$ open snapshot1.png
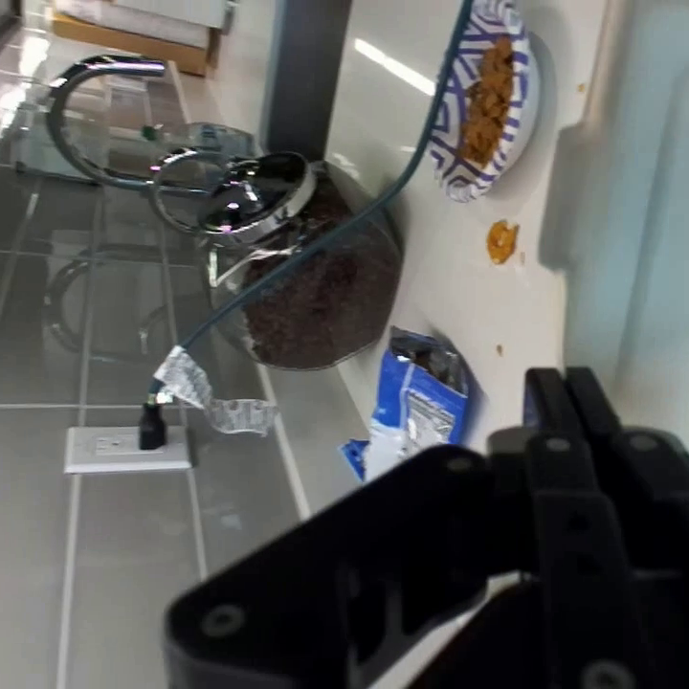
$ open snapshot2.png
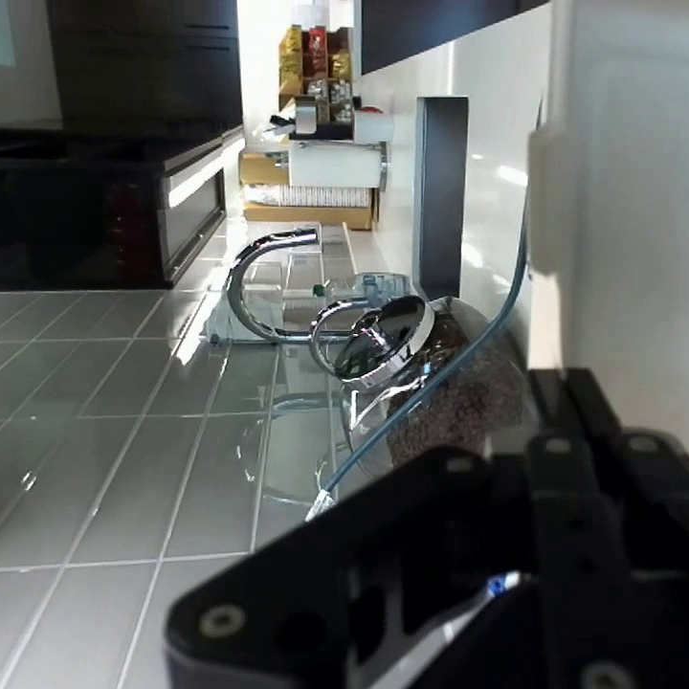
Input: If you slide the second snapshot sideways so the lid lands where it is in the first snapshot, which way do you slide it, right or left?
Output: left
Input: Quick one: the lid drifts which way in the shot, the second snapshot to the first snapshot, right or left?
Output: left
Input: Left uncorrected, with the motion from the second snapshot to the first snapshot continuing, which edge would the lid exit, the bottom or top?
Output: top
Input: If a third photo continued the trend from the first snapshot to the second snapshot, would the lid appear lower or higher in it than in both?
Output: lower
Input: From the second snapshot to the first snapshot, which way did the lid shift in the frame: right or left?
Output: left
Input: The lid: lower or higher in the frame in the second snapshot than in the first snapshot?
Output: lower
